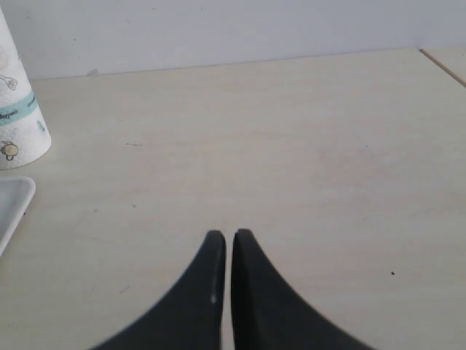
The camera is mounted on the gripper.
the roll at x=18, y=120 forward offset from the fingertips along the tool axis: 31.3 cm
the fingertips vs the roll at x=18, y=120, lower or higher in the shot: lower
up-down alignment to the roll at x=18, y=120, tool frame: 3.3 cm down
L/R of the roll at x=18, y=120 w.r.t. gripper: left
